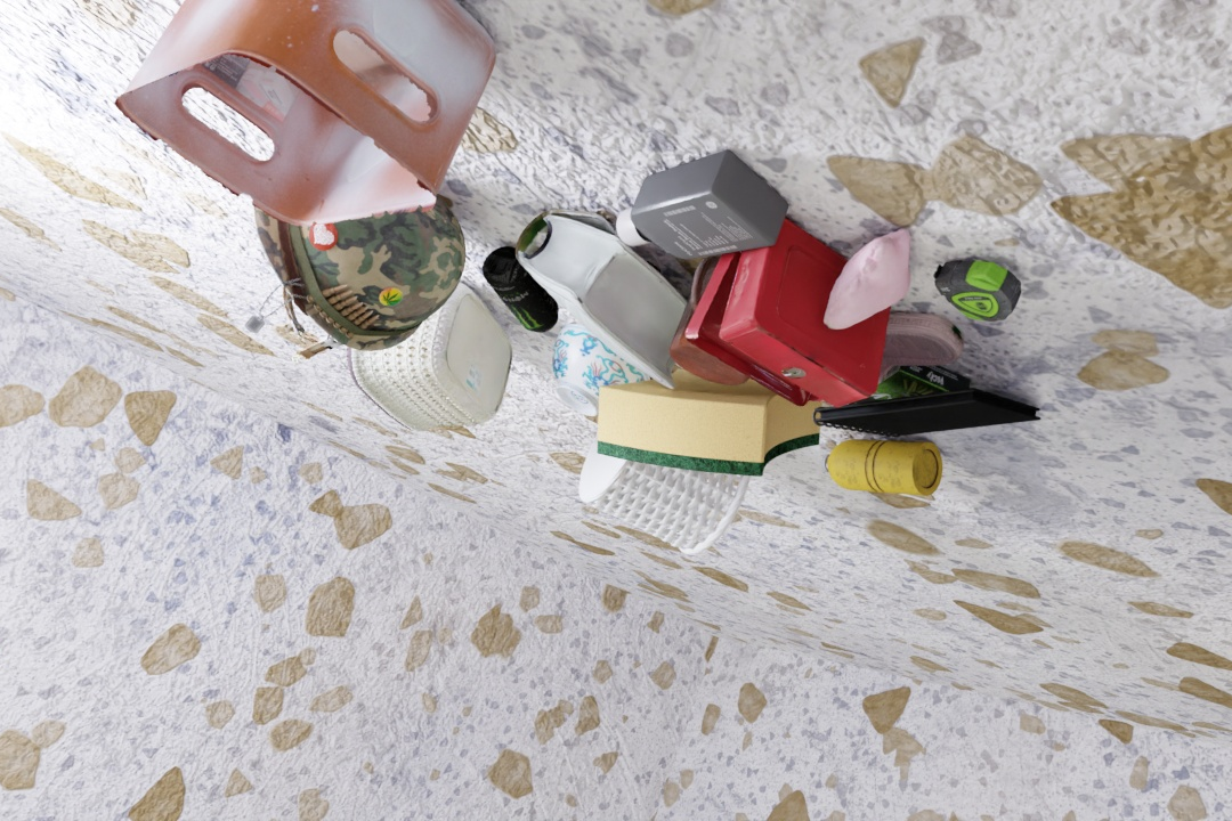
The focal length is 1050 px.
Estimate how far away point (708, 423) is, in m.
1.177
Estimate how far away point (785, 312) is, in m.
0.913
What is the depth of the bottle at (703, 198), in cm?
95.2
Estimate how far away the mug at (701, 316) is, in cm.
106.2
